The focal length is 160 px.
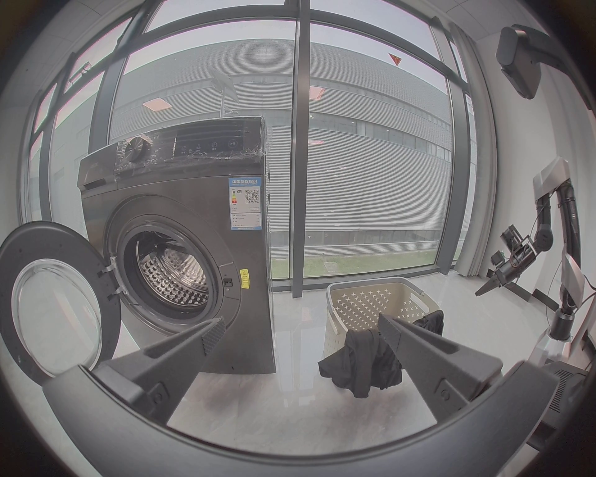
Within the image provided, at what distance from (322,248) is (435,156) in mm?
1282

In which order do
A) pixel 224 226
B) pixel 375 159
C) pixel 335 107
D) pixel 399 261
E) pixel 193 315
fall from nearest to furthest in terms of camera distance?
pixel 224 226
pixel 193 315
pixel 335 107
pixel 375 159
pixel 399 261

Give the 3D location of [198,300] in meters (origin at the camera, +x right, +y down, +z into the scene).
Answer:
(-0.357, 0.224, 0.502)

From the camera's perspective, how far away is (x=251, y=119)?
27.5cm

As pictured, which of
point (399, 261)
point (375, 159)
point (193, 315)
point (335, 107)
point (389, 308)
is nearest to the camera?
point (193, 315)

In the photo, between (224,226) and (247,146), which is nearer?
(247,146)

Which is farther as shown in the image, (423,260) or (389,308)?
(423,260)

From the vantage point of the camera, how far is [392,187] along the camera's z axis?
1068 mm

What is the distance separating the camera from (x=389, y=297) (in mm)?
644

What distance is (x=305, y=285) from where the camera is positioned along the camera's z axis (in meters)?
1.12

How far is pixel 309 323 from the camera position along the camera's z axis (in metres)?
0.83

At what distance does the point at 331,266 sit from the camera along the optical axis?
1.20 meters

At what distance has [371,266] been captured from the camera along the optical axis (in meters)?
1.26

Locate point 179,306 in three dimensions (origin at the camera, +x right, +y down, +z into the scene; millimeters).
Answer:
(-411, 238, 456)

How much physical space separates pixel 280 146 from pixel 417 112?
45.55 inches

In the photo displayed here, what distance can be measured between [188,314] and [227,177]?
1.490ft

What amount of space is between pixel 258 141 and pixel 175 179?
19.4 cm

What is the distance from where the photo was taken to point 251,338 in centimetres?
44.4

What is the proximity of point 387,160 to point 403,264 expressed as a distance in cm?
91.2

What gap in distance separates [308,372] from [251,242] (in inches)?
23.89

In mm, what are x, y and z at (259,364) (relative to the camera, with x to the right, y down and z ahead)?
(-142, 467, 497)

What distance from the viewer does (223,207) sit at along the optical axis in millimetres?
319

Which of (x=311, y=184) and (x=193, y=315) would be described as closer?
(x=193, y=315)
